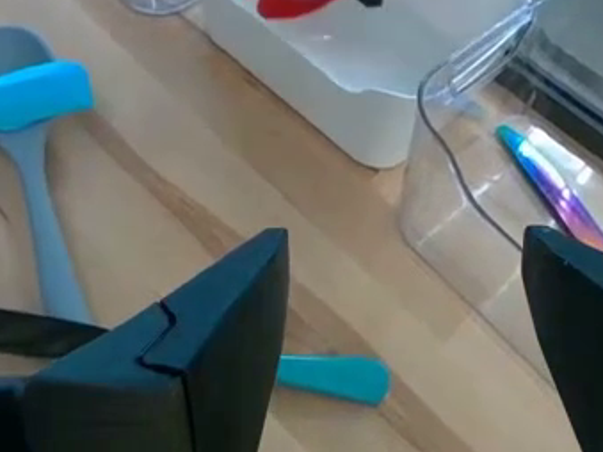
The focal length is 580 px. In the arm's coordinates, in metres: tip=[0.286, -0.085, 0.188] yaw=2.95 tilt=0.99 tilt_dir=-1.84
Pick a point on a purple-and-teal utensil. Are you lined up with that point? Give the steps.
Purple-and-teal utensil: at (548, 177)
Going straight down, the gripper lands at: (338, 449)
Gap right in the image ≈ 0.133 m
Gap up in the image ≈ 0.163 m
Image right, in the arm's axes = (cos(yaw), sin(yaw)) = (cos(2.95), sin(2.95)) = (-0.982, 0.190)
Image up, in the arm's axes = (-sin(yaw), cos(yaw)) = (-0.190, -0.982)
Move = gap right × image right + gap up × image up = 0.133 × (-0.982, 0.190) + 0.163 × (-0.190, -0.982) = (-0.162, -0.135) m
Target = tip + move = (0.286, -0.085) + (-0.162, -0.135) = (0.124, -0.220) m
Distance to move = √((-0.162)² + (-0.135)²) = 0.211 m
Lined up (within 0.02 m)? 0.211 ≥ 0.02, so no
